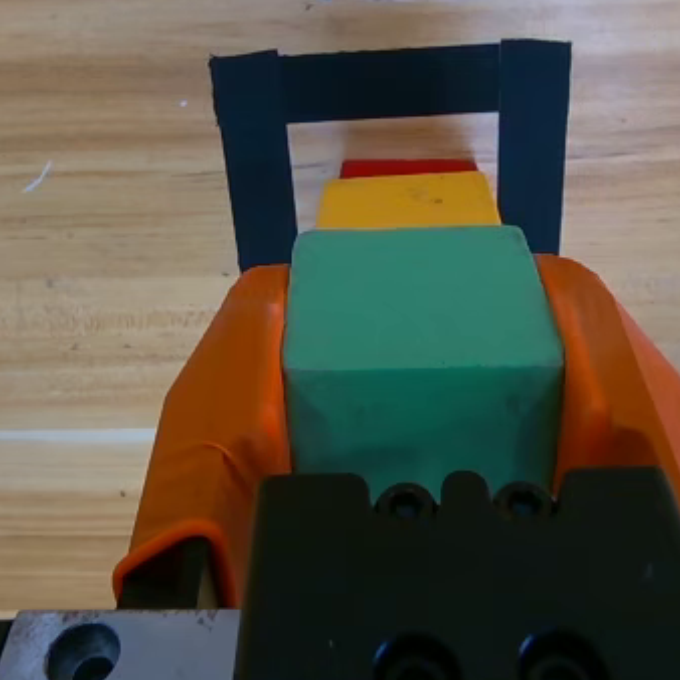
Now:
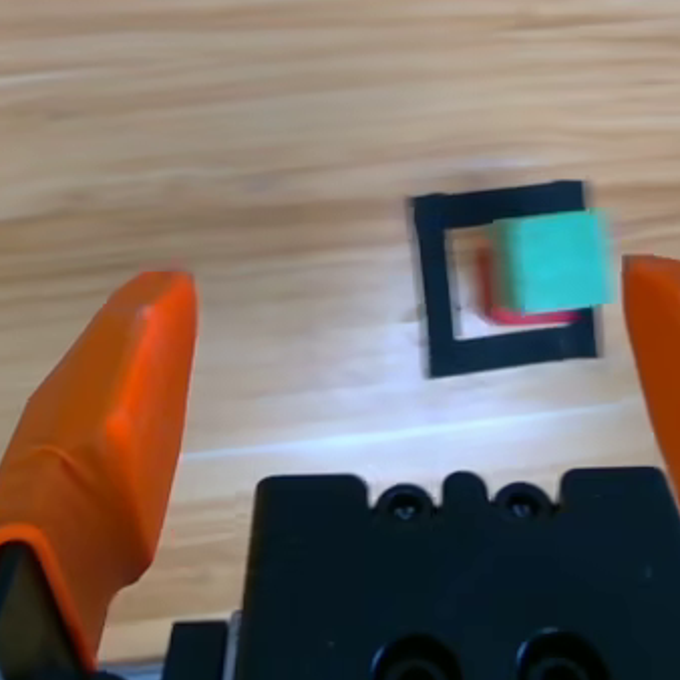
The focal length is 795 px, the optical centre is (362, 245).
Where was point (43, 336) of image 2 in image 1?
out of view
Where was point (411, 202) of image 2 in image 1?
[213, 71]
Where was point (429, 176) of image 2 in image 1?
[252, 17]
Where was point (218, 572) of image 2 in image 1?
out of view
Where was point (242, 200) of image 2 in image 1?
out of view
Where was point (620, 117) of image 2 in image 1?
out of view
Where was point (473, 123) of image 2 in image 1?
out of view
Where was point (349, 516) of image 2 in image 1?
on the gripper
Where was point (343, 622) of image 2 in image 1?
on the gripper
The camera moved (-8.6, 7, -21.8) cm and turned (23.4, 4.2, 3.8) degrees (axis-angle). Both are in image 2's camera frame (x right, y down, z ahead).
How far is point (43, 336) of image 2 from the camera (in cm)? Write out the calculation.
Same point in image 1: out of view, so can't triangulate
Estimated depth: about 43.4 cm
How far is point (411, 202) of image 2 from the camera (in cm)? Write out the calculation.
Same point in image 1: (213, 71)
Lens distortion: small
Without the rotation = (213, 71) rotated by (-23.4, -4.2, -3.8) degrees = (151, 413)
Shift in x = 151 - 411 = -260 px
Pixels from centre = 151 - 362 = -211 px
Depth = (focal length * move right - pixels from centre * move ahead) / shift = (795 * (-8.6) - (-211) * (-21.8)) / (-260) = (-6837 - 4599.8) / (-260) = -11436.8 / (-260) = 44.0 cm
